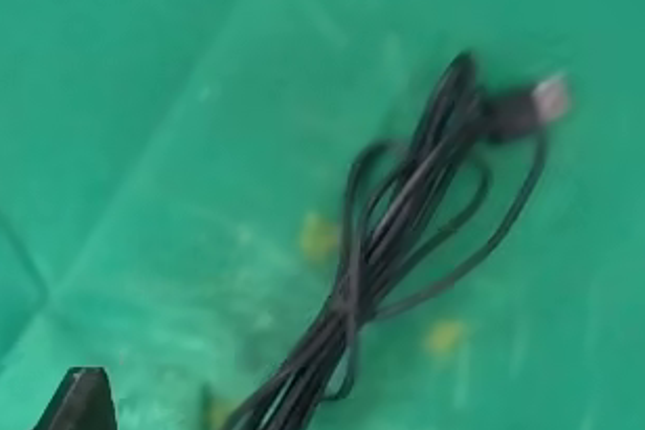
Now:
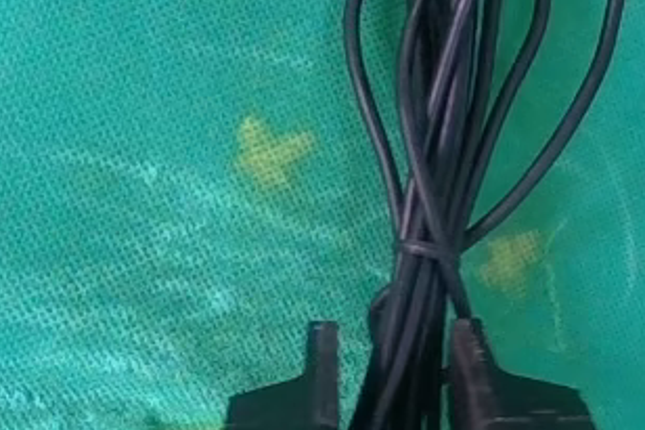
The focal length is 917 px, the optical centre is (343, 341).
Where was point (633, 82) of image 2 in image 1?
[542, 244]
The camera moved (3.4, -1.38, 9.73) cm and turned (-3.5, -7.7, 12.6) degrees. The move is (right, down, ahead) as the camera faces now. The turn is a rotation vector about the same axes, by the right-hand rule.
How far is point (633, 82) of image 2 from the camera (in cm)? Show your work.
Match in image 1: (542, 244)
Lens distortion: small
Corrected for the turn = (542, 244) rotated by (3.5, 7.7, -12.6) degrees = (643, 125)
Shift in y = 125 - 82 = 43 px
Pixels from centre = 125 - 341 = -216 px
Depth = (focal length * move down - pixels from centre * move ahead) / shift = (917 * (-1.38) - (-216) * 9.73) / 43 = (-1265.46 - (-2101.68)) / 43 = 836.22 / 43 = 19.4 cm
